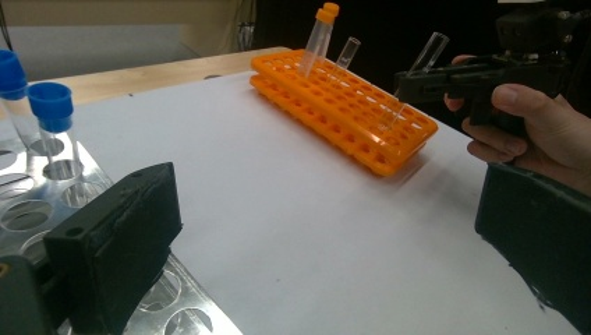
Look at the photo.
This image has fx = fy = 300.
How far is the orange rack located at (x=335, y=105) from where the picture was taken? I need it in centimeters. 36.3cm
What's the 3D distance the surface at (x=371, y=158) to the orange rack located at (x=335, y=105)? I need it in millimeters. 77mm
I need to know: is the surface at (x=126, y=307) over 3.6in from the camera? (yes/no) no
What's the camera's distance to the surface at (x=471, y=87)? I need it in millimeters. 258mm
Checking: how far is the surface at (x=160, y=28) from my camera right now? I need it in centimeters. 214.9cm
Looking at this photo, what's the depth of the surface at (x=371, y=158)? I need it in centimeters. 34.6cm
